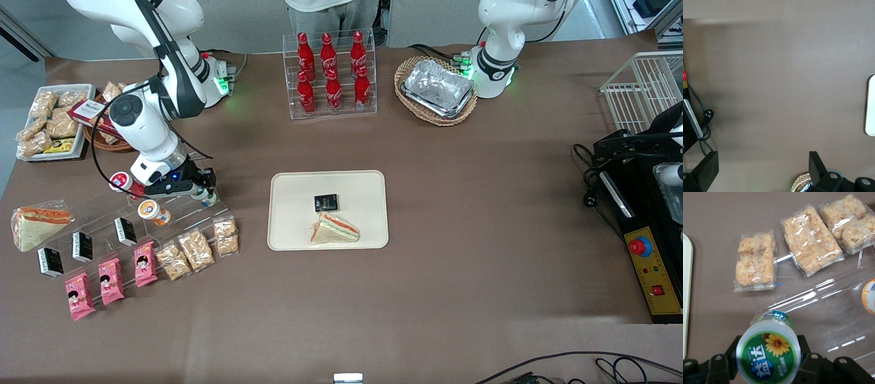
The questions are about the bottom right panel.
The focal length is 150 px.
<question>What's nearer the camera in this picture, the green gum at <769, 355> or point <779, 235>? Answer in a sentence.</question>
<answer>In the depth comparison of the green gum at <769, 355> and point <779, 235>, the closer one is the green gum at <769, 355>.</answer>
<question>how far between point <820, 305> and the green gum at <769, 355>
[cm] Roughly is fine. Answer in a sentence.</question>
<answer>The actual distance between point <820, 305> and the green gum at <769, 355> is close to 19 cm.</answer>
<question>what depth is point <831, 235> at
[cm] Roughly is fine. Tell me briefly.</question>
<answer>The distance between the lens and point <831, 235> is 24 cm.</answer>
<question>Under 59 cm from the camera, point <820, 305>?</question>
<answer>yes</answer>
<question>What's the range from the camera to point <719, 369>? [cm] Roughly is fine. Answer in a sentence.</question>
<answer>In this image, the depth of point <719, 369> is roughly 9 cm.</answer>
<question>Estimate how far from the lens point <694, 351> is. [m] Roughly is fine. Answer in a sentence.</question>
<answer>The estimated depth of point <694, 351> from the camera is 0.30 m.</answer>
